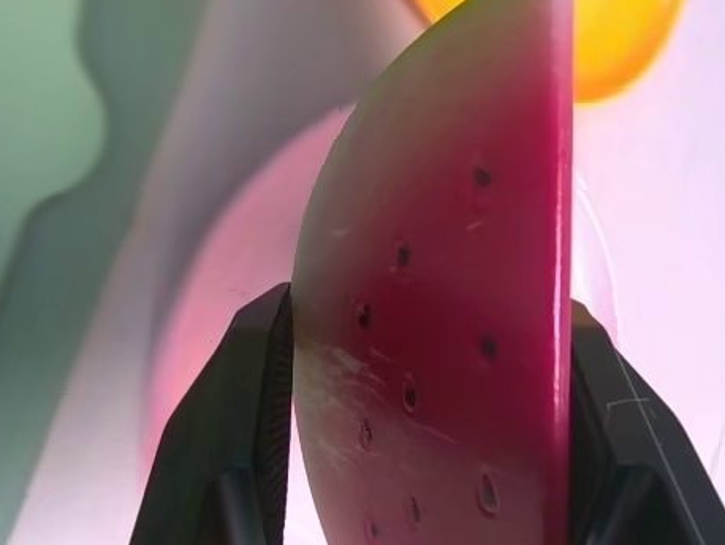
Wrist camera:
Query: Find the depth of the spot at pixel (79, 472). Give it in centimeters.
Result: Somewhere near 16.2 cm.
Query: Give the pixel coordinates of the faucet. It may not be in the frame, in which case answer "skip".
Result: skip
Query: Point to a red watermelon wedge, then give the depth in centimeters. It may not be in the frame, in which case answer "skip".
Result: (444, 298), 8.9 cm
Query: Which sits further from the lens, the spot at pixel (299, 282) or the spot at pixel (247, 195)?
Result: The spot at pixel (247, 195) is deeper.
